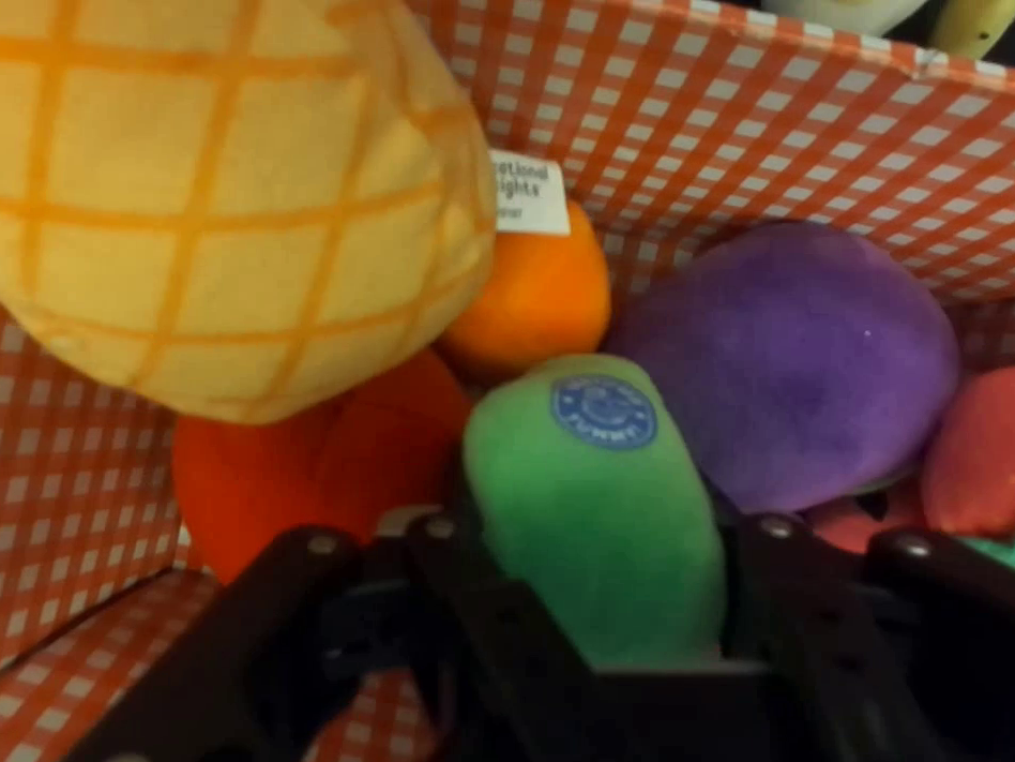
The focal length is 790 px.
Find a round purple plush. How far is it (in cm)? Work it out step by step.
Position in the image: (792, 344)
Endpoints: (712, 249), (888, 474)
Span in pixels = √((888 - 712)² + (474 - 249)²) = 286 px
True span ≈ 6.5 cm
Distance from the camera = focal length · true span / span in pixels = 790 · 6.5 / 286 = 18.0 cm
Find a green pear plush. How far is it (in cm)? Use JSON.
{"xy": [593, 499], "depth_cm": 12.6}
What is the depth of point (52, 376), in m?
0.172
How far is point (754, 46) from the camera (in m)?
0.147
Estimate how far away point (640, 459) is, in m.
0.131
